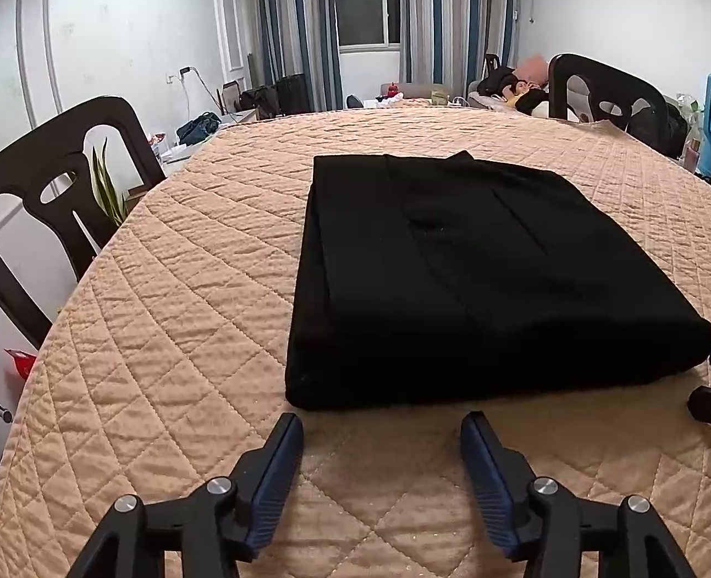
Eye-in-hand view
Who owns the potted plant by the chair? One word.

Unknown

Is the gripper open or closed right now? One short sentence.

The gripper is open.

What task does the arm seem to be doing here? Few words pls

Folding or handling a garment

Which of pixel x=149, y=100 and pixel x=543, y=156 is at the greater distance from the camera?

Pixel x=149, y=100.

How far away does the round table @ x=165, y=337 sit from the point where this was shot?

6.6 inches.

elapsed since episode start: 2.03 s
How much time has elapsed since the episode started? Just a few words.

2.03 s elapsed

